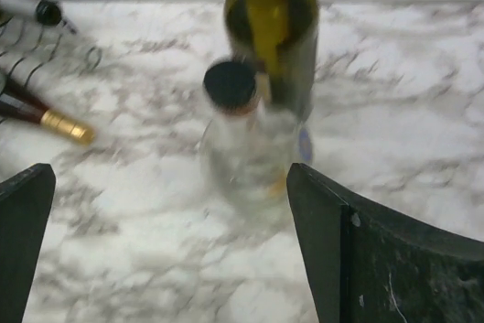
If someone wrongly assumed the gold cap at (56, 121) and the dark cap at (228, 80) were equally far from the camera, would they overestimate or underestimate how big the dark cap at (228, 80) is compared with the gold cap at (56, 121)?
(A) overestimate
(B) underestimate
(A)
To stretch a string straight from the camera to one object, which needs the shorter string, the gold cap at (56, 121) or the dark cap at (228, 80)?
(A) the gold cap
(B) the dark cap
(B)
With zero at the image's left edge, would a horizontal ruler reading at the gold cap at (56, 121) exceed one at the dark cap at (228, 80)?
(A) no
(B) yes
(A)
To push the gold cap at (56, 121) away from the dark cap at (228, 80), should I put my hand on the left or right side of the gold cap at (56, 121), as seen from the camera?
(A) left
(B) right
(B)
